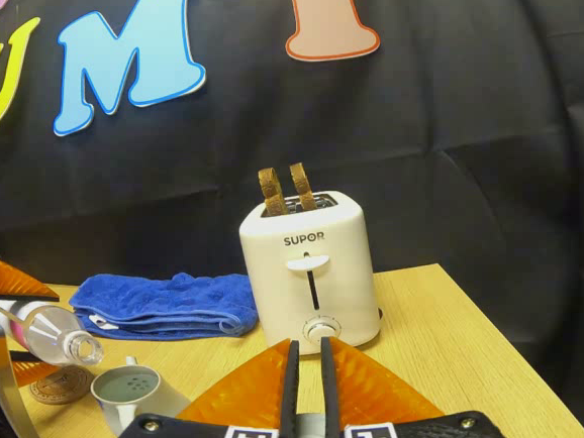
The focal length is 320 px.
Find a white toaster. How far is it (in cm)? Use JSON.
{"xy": [306, 250], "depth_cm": 27.4}
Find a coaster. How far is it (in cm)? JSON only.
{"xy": [73, 381], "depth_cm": 23.2}
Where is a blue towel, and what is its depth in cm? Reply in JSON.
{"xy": [135, 309], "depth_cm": 39.0}
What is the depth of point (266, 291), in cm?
28.9
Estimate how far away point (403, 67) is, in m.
0.476
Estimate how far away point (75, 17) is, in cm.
46.2
